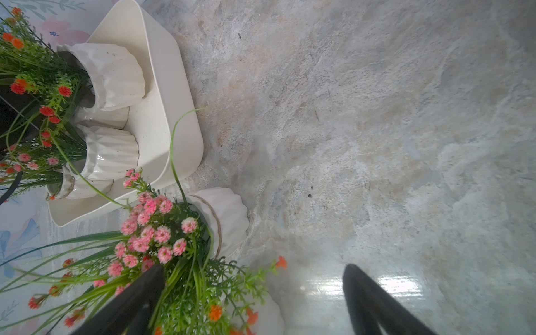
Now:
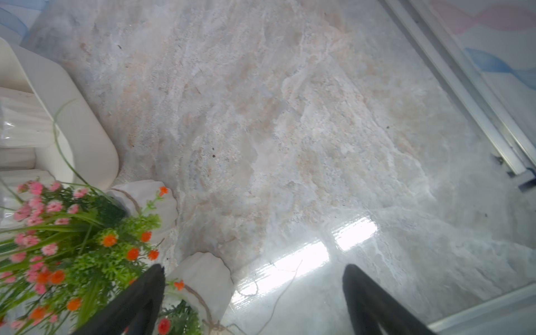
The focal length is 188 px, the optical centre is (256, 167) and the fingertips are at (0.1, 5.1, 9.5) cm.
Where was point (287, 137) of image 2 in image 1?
[422, 217]
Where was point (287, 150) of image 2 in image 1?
[415, 234]
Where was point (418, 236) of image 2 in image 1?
out of view
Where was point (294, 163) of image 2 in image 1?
[420, 253]
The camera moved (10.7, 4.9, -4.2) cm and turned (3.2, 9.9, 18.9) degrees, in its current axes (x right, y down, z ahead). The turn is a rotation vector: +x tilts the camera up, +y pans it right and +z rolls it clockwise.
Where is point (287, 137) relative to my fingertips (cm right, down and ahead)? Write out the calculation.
Same point in image 1: (422, 217)
Lens distortion: small
Without the rotation = (422, 217) rotated by (-3.2, -9.9, -18.9) degrees = (380, 176)
Disparity in x = 380 − 287 = 93 px
Pixels from centre = 380 − 256 = 124 px
Depth = (focal length × move right − pixels from centre × move ahead) / disparity = (188 × 10.7 − 124 × (-4.2)) / 93 = (2011.6 − (-520.8)) / 93 = 2532.4 / 93 = 27.2 cm
Right of the camera ≈ 4.4 cm
Down from the camera ≈ -4.1 cm
Offset = (right, down, depth) − fingertips = (4.4, -4.1, 27.2) − (0.1, 5.1, 9.5) = (4.3, -9.2, 17.7) cm
Would closing now pinch that exact spot? no
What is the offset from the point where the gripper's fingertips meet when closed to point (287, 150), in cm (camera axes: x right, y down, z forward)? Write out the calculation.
Same point in image 1: (415, 234)
Lens distortion: small
Without the rotation = (415, 234) rotated by (-3.2, -9.9, -18.9) degrees = (380, 192)
Disparity in x = 380 − 287 = 93 px
Pixels from centre = 380 − 256 = 124 px
Depth = (focal length × move right − pixels from centre × move ahead) / disparity = (188 × 10.7 − 124 × (-4.2)) / 93 = (2011.6 − (-520.8)) / 93 = 2532.4 / 93 = 27.2 cm
Right of the camera ≈ 4.5 cm
Down from the camera ≈ -2.2 cm
Offset = (right, down, depth) − fingertips = (4.5, -2.2, 27.2) − (0.1, 5.1, 9.5) = (4.4, -7.3, 17.7) cm
Would closing now pinch that exact spot? no
